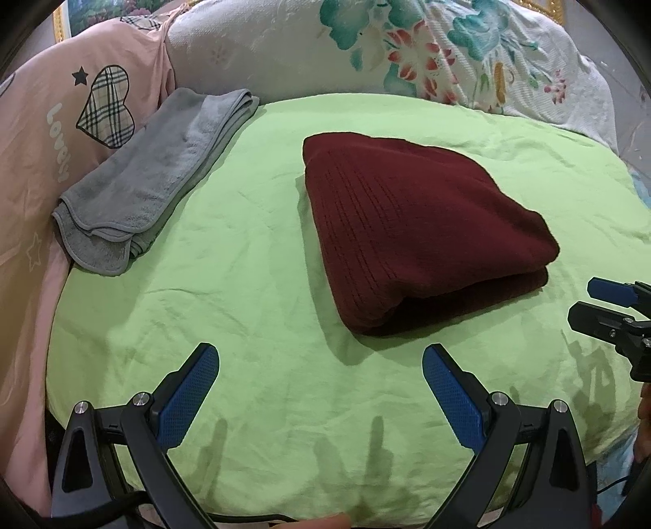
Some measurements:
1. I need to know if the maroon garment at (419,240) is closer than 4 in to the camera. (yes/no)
No
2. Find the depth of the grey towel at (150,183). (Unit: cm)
31.4 cm
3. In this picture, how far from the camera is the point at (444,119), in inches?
16.1 in
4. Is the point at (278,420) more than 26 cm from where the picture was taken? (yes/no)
No
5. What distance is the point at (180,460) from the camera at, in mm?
137 mm
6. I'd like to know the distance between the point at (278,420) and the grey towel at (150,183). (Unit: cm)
37.6 cm
